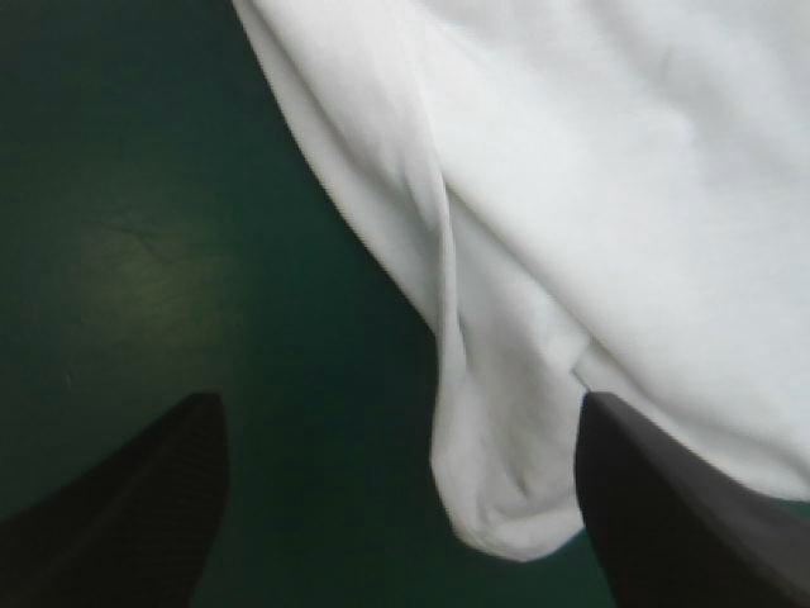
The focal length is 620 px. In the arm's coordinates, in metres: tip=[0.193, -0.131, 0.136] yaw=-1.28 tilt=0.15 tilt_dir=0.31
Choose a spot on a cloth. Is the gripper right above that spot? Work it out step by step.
Cloth: at (575, 176)
Where the gripper would land: (404, 339)
Offset right in the picture ≈ 0.046 m
Offset up in the picture ≈ 0.045 m
Picture right, in the arm's axes = (cos(yaw), sin(yaw)) = (cos(-1.28), sin(-1.28)) = (0.287, -0.958)
Picture up, in the arm's axes = (-sin(yaw), cos(yaw)) = (0.958, 0.287)
Move = offset right · picture right + offset up · picture up = 0.046 · (0.287, -0.958) + 0.045 · (0.958, 0.287) = (0.056, -0.031) m
New position = tip + move = (0.193, -0.131) + (0.056, -0.031) = (0.249, -0.162) m
Distance to move = √(0.056² + (-0.031)²) = 0.064 m
Lined up (within 0.02 m)? 0.064 ≥ 0.02, so no
